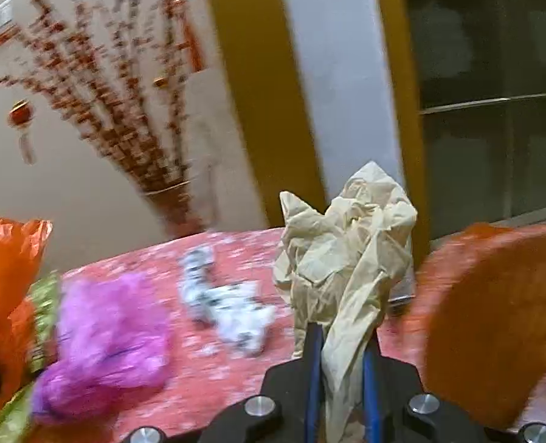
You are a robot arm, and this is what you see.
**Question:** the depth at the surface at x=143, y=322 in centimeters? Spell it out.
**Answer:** twenty-nine centimetres

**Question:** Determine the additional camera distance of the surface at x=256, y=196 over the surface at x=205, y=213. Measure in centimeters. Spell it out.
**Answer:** thirty-two centimetres

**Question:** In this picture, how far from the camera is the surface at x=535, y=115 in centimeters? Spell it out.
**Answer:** one hundred ten centimetres

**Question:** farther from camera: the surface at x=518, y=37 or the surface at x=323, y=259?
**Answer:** the surface at x=518, y=37

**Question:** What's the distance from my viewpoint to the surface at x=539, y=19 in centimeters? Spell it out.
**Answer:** ninety-three centimetres

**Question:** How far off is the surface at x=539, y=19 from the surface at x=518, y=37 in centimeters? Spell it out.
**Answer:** thirteen centimetres

